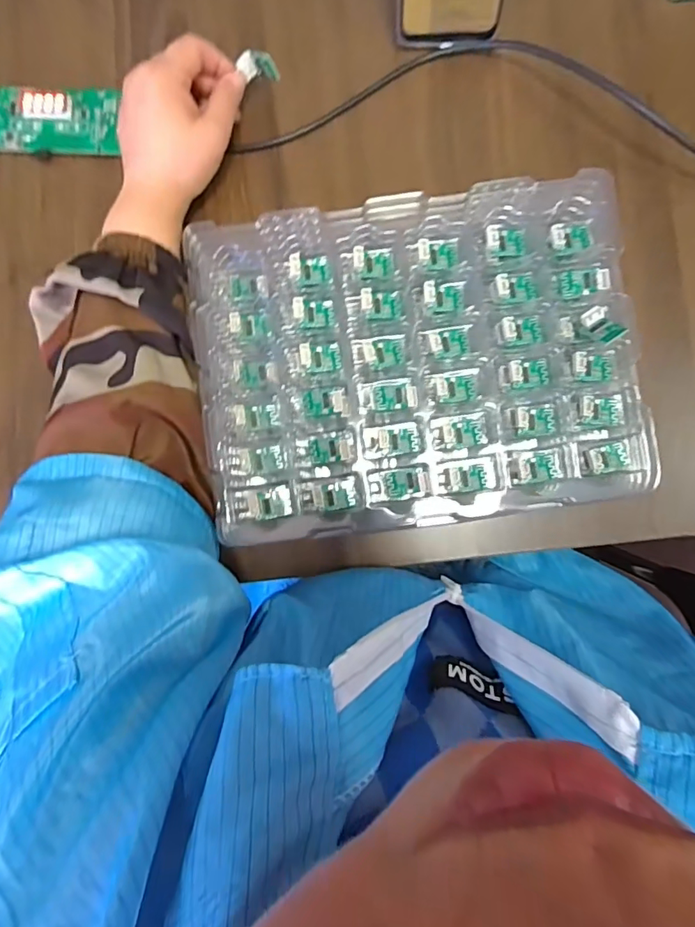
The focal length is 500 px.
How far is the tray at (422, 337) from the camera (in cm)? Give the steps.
Edges: (200, 389), (635, 328)
Physical size ≈ 30.4 cm
Apparent size = √((635 - 200)² + (389 - 328)²) = 439 px
Distance = focal length × physical size / apparent size = 500 × 30.4 / 439 = 34.6 cm
